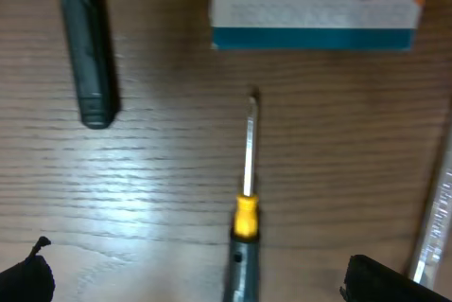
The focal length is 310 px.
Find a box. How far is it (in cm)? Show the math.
Location: (256, 24)
Edge pixels: (212, 25), (417, 25)
Apparent span = 417 - 212 = 205 px
Actual span ≈ 7.6 cm
Distance from the camera = focal length * actual span / apparent span = 310 * 7.6 / 205 = 11.5 cm
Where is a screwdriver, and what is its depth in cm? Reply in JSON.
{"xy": [241, 290], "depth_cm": 17.5}
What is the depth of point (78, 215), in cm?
18.0
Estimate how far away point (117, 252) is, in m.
0.191
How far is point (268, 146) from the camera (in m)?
0.157
